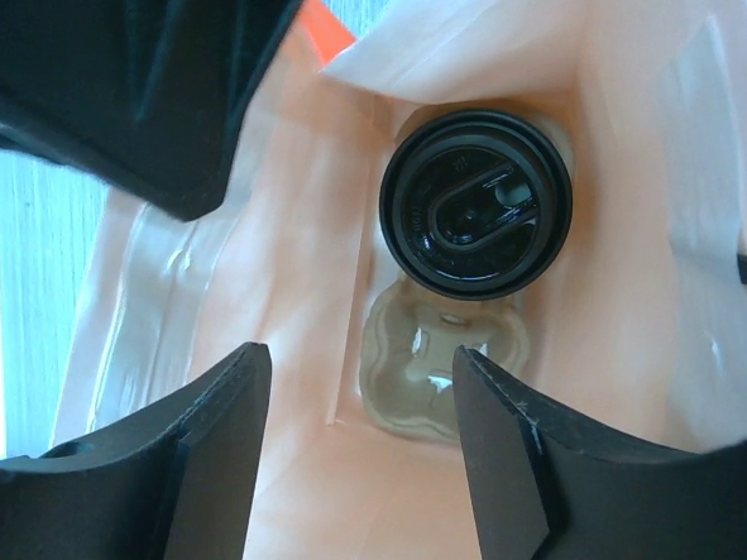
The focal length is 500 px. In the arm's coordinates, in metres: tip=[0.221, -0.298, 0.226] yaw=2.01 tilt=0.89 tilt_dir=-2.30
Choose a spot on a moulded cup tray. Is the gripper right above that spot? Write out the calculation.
Moulded cup tray: at (440, 368)
Going straight down, the gripper lands at: (487, 303)
Offset right in the image ≈ -0.029 m
Offset up in the image ≈ -0.044 m
Image right, in the arm's axes = (cos(yaw), sin(yaw)) = (cos(2.01), sin(2.01)) = (-0.425, 0.905)
Image up, in the arm's axes = (-sin(yaw), cos(yaw)) = (-0.905, -0.425)
Move = offset right * image right + offset up * image up = -0.029 * (-0.425, 0.905) + (-0.044) * (-0.905, -0.425) = (0.052, -0.008) m
Goal = tip + move = (0.221, -0.298) + (0.052, -0.008) = (0.273, -0.306) m
Distance to move = sqrt(0.052^2 + (-0.008)^2) = 0.053 m
Lined up (within 0.02 m)? 0.053 >= 0.02, so no
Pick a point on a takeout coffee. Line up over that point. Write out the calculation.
Takeout coffee: at (475, 201)
Going straight down, the gripper lands at: (487, 303)
Offset right in the image ≈ 0.009 m, ignoring height (the point only appears left of the landing spot because of the viewpoint)
Offset up in the image ≈ 0.055 m
Image right, in the arm's axes = (cos(yaw), sin(yaw)) = (cos(2.01), sin(2.01)) = (-0.425, 0.905)
Image up, in the arm's axes = (-sin(yaw), cos(yaw)) = (-0.905, -0.425)
Move = offset right * image right + offset up * image up = 0.009 * (-0.425, 0.905) + 0.055 * (-0.905, -0.425) = (-0.054, -0.015) m
Goal = tip + move = (0.221, -0.298) + (-0.054, -0.015) = (0.167, -0.313) m
Distance to move = sqrt((-0.054)^2 + (-0.015)^2) = 0.056 m
Lined up to begin with (within 0.02 m)? 0.056 >= 0.02, so no
